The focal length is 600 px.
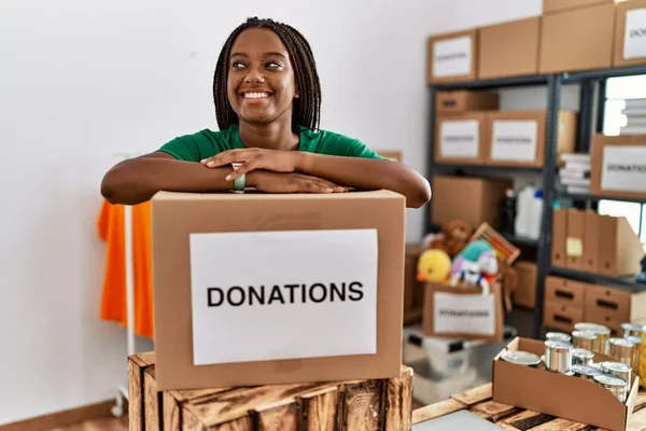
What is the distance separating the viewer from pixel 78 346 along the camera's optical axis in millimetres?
2738

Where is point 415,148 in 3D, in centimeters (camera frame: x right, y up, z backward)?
(59, 43, -382)

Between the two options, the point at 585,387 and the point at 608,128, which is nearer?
the point at 585,387

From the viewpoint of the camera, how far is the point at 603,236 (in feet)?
9.21

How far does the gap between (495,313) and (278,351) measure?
247cm

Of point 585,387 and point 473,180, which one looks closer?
point 585,387

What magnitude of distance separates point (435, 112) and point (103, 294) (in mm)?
2247

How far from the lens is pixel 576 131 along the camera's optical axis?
322 centimetres

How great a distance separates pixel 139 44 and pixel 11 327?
4.45ft

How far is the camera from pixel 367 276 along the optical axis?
871 mm

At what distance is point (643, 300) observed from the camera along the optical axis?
2746mm

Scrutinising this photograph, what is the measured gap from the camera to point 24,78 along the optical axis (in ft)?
8.14

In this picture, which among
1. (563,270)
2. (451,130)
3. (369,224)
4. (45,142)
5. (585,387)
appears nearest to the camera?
(369,224)

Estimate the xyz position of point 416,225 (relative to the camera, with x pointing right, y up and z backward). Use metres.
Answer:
(0.61, -0.07, -3.91)

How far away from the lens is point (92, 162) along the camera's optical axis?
267 centimetres

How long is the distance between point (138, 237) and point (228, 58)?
1653 mm

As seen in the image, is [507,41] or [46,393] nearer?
[46,393]

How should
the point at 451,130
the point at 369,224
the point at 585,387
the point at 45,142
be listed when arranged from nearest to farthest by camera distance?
the point at 369,224 < the point at 585,387 < the point at 45,142 < the point at 451,130

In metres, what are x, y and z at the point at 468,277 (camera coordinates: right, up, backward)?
(0.76, -0.32, -3.11)

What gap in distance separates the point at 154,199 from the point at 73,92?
204 cm

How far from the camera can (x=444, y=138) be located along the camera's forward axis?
12.1ft

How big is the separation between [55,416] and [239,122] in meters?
2.15

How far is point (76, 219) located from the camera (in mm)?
2670
